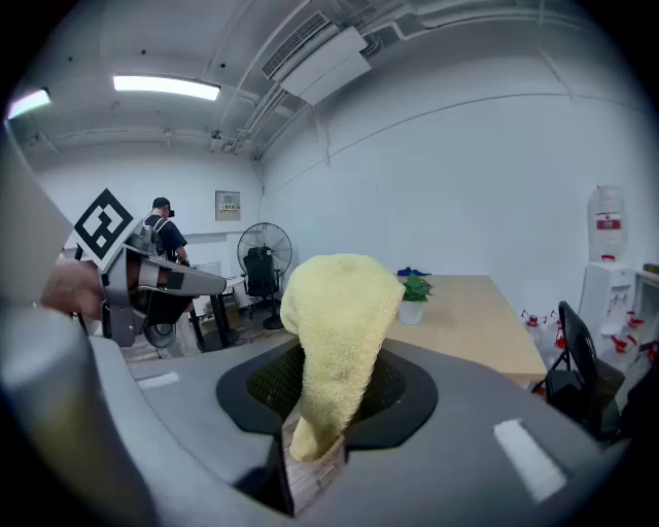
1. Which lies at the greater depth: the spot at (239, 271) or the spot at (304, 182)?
spot at (239, 271)
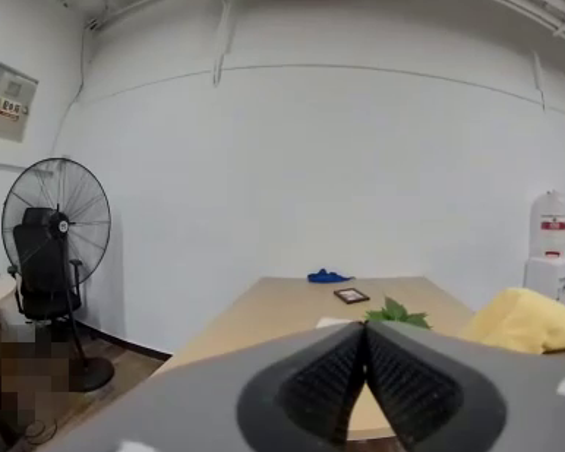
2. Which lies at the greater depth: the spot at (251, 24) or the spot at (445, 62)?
spot at (251, 24)
